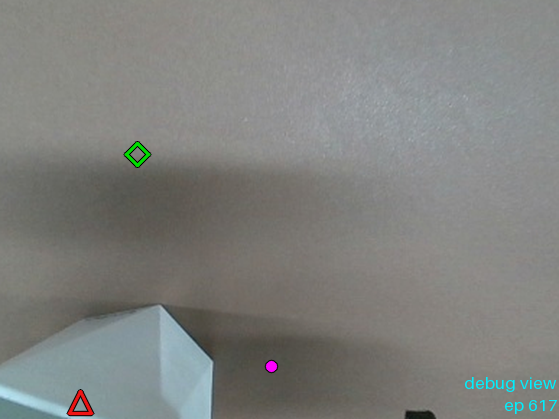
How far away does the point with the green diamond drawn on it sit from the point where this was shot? 21.8 centimetres
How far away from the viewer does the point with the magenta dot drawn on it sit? 22.7 centimetres
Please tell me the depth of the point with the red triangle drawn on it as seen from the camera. 14.2 centimetres
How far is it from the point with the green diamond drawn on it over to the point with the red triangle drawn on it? 10.4 centimetres
